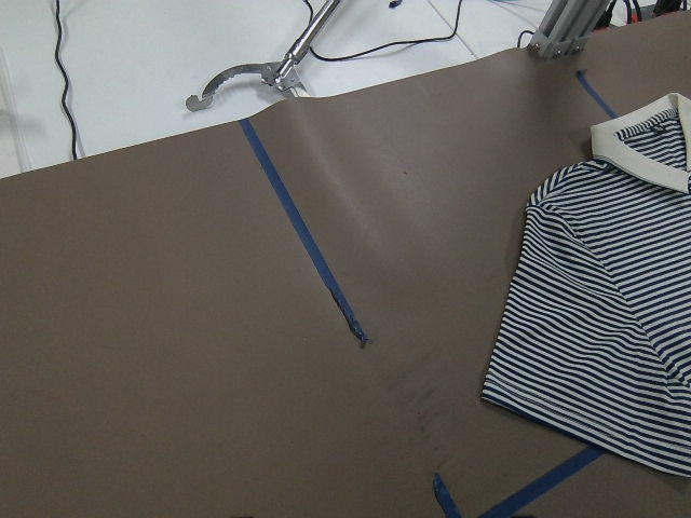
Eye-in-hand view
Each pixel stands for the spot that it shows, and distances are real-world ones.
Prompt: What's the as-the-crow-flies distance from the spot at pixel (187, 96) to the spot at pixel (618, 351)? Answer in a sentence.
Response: The spot at pixel (187, 96) and the spot at pixel (618, 351) are 559 millimeters apart.

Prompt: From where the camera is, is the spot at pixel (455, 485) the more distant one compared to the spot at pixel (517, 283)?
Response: no

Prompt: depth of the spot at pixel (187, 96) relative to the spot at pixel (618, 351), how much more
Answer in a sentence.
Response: Relative to the spot at pixel (618, 351), the spot at pixel (187, 96) is further back by 220 millimeters.

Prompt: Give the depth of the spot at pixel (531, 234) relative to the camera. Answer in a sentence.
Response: The camera is separated from the spot at pixel (531, 234) by 462 millimeters.

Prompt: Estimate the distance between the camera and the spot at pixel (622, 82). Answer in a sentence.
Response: The camera sees the spot at pixel (622, 82) at a depth of 608 millimeters.

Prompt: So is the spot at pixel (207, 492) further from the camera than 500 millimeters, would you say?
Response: no

